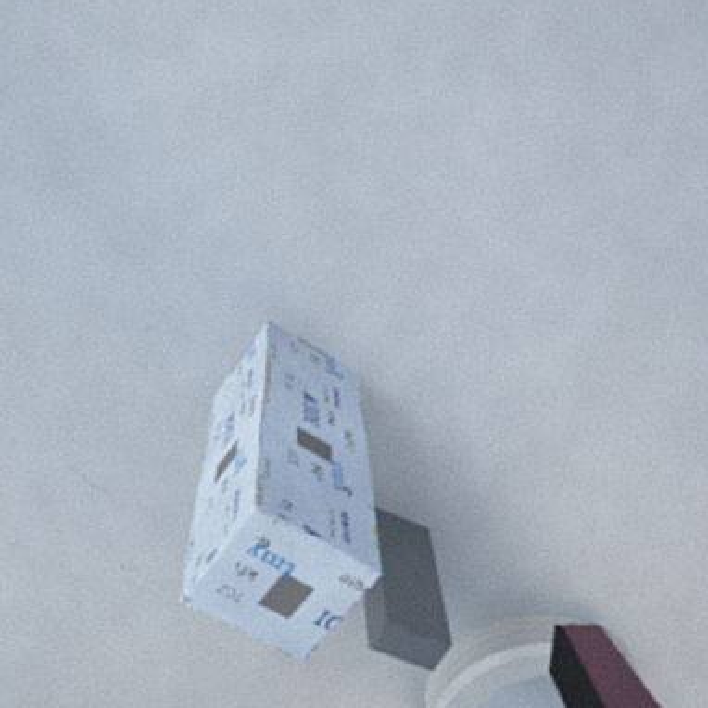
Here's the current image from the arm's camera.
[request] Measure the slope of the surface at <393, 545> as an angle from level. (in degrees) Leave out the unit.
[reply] 90
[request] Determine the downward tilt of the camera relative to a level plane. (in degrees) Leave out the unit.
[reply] 62
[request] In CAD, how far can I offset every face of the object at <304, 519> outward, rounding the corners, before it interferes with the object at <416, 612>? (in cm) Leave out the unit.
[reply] 4
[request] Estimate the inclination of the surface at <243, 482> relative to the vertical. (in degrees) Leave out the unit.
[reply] 0
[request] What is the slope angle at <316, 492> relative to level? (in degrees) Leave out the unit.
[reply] 90
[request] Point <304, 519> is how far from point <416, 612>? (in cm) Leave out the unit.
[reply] 10
